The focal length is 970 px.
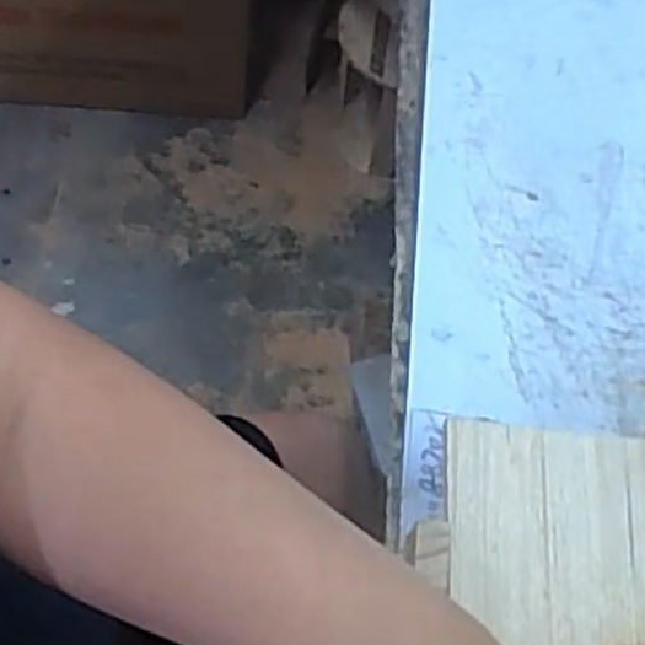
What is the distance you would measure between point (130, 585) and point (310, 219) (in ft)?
3.316

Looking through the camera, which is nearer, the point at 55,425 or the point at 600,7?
the point at 55,425

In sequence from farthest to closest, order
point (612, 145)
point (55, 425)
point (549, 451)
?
point (612, 145) > point (549, 451) > point (55, 425)

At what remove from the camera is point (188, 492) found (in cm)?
31.1

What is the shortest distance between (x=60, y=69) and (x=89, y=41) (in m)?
0.076

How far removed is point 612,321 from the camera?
0.469m

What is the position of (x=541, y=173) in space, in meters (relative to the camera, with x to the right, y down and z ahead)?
(0.110, -0.077, 0.499)

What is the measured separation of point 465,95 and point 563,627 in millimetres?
270

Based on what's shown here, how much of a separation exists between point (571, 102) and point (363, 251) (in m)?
0.743

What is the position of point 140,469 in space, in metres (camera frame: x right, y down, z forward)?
(-0.058, 0.046, 0.307)

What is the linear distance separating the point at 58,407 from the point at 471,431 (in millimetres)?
175

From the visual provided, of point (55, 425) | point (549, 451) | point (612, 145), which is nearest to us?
point (55, 425)

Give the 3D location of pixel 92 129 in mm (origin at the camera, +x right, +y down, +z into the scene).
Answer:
(-319, -268, 1306)

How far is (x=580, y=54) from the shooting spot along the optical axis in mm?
537

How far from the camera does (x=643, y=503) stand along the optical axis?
1.319 feet

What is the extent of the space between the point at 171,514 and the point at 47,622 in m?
0.197

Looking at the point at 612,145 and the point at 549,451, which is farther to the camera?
the point at 612,145

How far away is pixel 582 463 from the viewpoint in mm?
404

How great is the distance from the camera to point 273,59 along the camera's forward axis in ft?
4.498

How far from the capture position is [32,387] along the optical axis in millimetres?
299

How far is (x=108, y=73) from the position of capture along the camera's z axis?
1252 millimetres

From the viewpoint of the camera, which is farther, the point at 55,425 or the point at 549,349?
the point at 549,349

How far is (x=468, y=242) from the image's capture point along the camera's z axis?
47.9 centimetres
